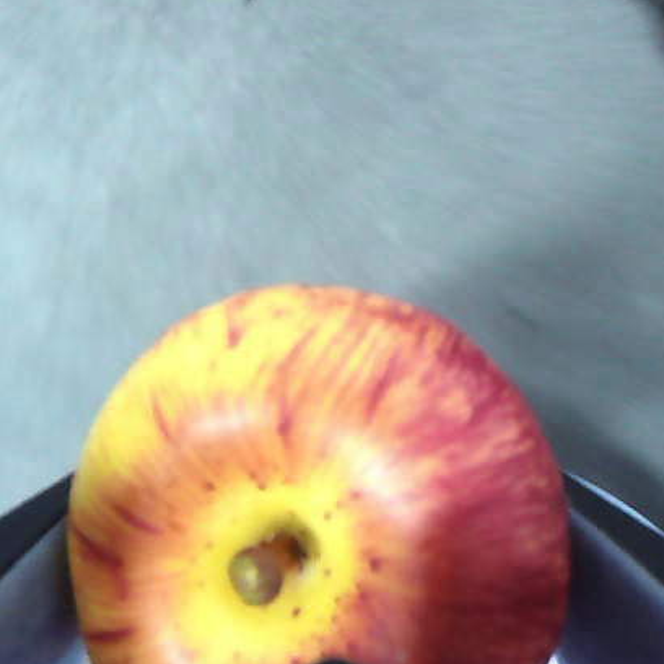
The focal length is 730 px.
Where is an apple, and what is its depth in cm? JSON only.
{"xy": [319, 511], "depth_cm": 8.4}
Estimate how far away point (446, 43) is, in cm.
23.8
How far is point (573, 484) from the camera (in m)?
0.117
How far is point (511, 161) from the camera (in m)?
0.239
